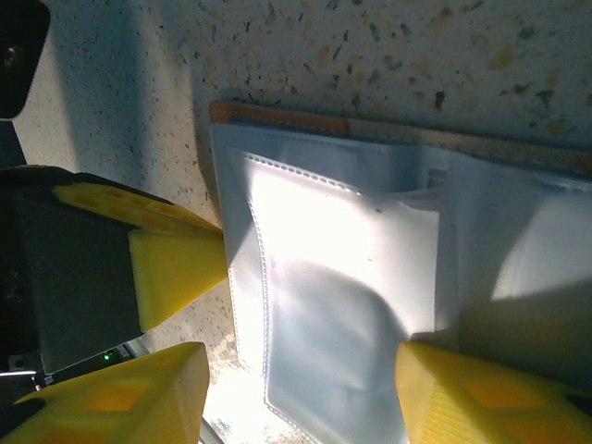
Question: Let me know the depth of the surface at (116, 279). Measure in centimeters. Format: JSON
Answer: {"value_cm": 11.1}

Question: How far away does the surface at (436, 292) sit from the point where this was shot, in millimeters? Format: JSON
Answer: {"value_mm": 78}

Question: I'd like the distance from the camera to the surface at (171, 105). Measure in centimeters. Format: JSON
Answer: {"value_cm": 14.7}

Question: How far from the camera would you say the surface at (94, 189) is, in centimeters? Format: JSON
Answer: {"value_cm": 13.5}

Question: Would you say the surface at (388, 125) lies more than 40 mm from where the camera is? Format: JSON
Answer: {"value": true}

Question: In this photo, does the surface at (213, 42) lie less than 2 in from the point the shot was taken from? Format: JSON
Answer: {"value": false}

